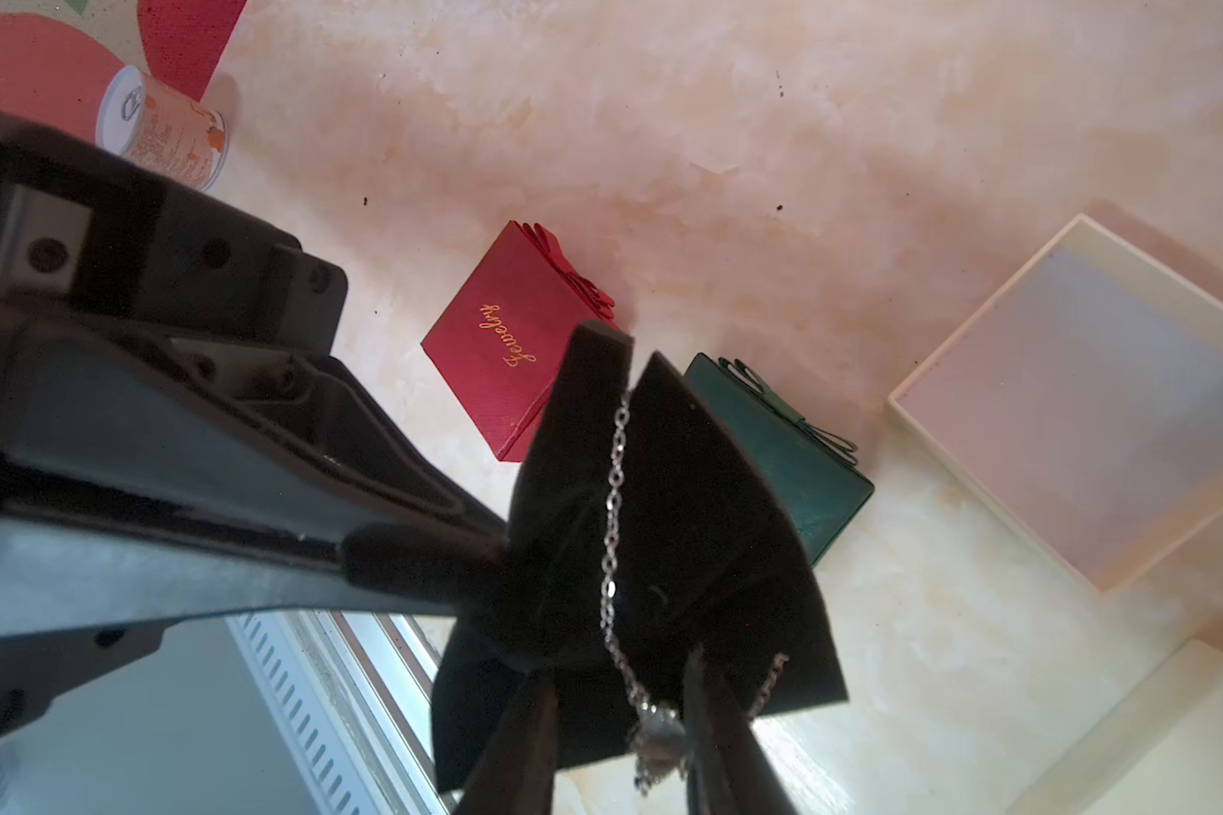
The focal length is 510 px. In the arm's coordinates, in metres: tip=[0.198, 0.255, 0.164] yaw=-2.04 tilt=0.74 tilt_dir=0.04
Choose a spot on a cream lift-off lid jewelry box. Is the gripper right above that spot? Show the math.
Cream lift-off lid jewelry box: at (1115, 404)
Where the gripper would land: (753, 571)
Gap right in the picture ≈ 0.132 m
Gap up in the picture ≈ 0.062 m
Picture right, in the arm's axes = (cos(yaw), sin(yaw)) = (cos(-2.04), sin(-2.04)) = (-0.452, -0.892)
Picture up, in the arm's axes = (-sin(yaw), cos(yaw)) = (0.892, -0.452)
Move = gap right × picture right + gap up × picture up = 0.132 × (-0.452, -0.892) + 0.062 × (0.892, -0.452) = (-0.004, -0.146) m
Target = tip + move = (0.198, 0.255) + (-0.004, -0.146) = (0.194, 0.109) m
Length of the move = √((-0.004)² + (-0.146)²) = 0.146 m
Lined up (within 0.02 m)? 0.146 ≥ 0.02, so no
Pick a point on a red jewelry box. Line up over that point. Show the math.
Red jewelry box: at (513, 349)
Where the gripper would land: (753, 571)
Gap right in the picture ≈ -0.107 m
Gap up in the picture ≈ 0.097 m
Picture right, in the arm's axes = (cos(yaw), sin(yaw)) = (cos(-2.04), sin(-2.04)) = (-0.452, -0.892)
Picture up, in the arm's axes = (-sin(yaw), cos(yaw)) = (0.892, -0.452)
Move = gap right × picture right + gap up × picture up = -0.107 × (-0.452, -0.892) + 0.097 × (0.892, -0.452) = (0.135, 0.052) m
Target = tip + move = (0.198, 0.255) + (0.135, 0.052) = (0.333, 0.307) m
Length of the move = √(0.135² + 0.052²) = 0.145 m
Already lined up (within 0.02 m)? 0.145 ≥ 0.02, so no
